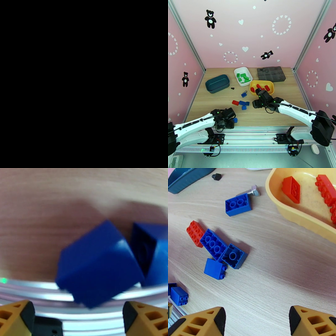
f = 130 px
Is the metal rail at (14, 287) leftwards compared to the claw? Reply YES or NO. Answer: YES
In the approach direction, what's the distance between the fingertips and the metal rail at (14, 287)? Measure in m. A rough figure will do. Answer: 0.03 meters from the fingertips.
